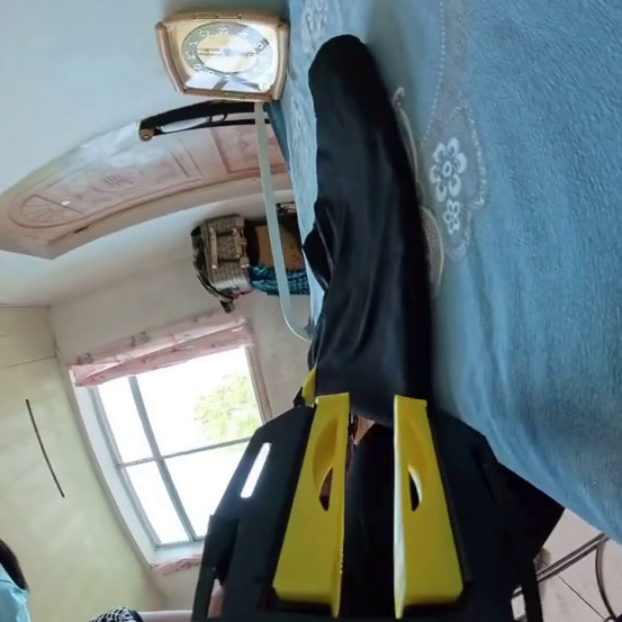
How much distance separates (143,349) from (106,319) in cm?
62.8

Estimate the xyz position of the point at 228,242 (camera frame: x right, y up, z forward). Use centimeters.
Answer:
(-70.2, 60.3, 274.2)

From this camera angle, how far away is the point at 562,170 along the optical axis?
106mm

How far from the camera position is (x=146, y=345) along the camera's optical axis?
11.560ft

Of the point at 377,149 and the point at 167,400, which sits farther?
the point at 167,400

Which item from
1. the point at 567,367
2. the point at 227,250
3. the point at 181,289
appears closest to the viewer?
the point at 567,367

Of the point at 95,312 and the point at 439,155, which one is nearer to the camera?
the point at 439,155

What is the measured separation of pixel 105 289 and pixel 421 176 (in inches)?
164.55

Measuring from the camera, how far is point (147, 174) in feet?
6.46

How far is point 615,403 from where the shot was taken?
0.251ft

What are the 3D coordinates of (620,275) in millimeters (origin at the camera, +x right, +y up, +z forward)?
(109, 23, 81)

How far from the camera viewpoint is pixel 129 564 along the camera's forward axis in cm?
334.5

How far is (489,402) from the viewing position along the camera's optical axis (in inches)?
6.30

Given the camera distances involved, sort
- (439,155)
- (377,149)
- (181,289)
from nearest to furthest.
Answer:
(439,155), (377,149), (181,289)

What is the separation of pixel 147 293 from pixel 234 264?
4.913ft

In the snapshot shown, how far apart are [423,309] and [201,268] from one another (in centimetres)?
285.0

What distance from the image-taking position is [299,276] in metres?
2.92

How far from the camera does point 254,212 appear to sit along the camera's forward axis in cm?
283.5

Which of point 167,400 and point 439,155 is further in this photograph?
point 167,400

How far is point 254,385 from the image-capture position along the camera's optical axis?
12.143 feet

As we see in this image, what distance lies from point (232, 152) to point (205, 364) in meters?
2.60

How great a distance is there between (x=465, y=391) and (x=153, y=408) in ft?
14.70

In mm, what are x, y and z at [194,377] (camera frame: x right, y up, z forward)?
(-1492, -757, 3847)
